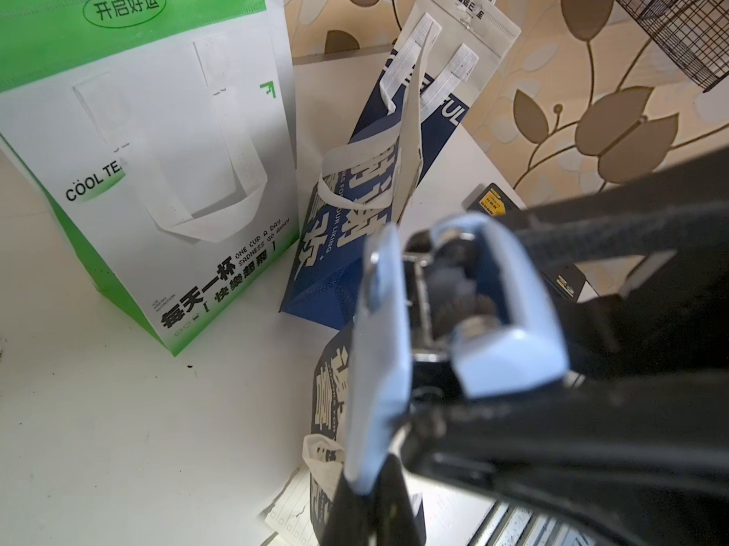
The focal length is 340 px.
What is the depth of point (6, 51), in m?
0.166
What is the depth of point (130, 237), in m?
0.249
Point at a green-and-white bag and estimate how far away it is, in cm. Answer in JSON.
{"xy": [115, 77], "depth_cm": 21.0}
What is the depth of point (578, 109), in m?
0.643
